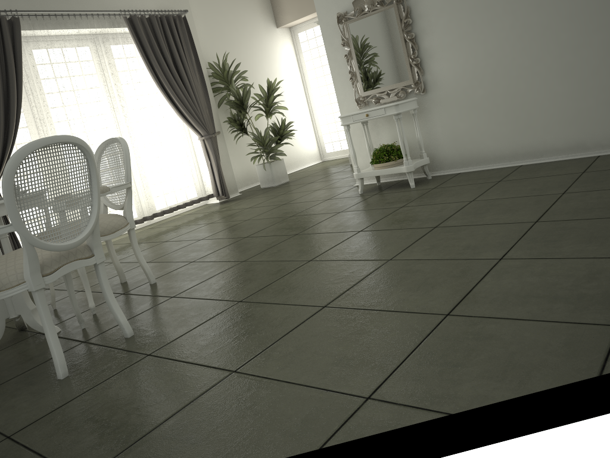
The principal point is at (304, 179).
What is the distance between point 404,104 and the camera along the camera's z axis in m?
4.86

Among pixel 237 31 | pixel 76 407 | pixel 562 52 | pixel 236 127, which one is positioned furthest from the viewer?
pixel 237 31

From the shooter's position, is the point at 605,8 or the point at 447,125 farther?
the point at 447,125

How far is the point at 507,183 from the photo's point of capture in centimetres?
410

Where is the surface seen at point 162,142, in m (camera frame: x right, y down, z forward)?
(-1.85, -0.47, 6.83)

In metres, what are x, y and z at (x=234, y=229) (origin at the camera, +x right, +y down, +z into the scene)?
(-0.67, 0.48, 5.00)

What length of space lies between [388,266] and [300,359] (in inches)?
38.4

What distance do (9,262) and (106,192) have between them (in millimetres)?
1019

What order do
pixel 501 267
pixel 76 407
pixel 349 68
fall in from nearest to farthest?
pixel 76 407 < pixel 501 267 < pixel 349 68

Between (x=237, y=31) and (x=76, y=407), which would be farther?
(x=237, y=31)

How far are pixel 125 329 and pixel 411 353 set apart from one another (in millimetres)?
1553

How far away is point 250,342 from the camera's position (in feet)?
7.36

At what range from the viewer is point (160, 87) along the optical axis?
6653 mm

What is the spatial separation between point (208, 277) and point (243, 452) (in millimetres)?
2069

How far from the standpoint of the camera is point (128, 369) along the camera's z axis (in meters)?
2.28

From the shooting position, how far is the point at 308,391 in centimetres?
173

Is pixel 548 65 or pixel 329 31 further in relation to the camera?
pixel 329 31

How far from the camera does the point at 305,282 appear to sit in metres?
2.88

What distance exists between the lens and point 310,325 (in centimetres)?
227

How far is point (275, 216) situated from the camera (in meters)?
5.19

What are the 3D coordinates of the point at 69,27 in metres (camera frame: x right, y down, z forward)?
(-2.71, -1.75, 6.05)

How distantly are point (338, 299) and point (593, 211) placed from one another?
152 centimetres

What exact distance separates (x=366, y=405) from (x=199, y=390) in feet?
2.22
